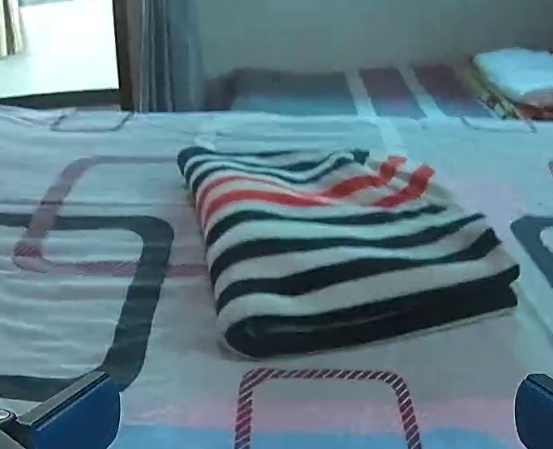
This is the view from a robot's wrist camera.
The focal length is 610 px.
Compare the depth of pixel (464, 379) and pixel (144, 82). Which is farther?
pixel (144, 82)
How far apart, point to point, are pixel (144, 82) and pixel (199, 7) in cm?
33.4 centimeters
How far off is pixel (153, 99) from pixel (464, 379) in cm?
188.0 centimeters
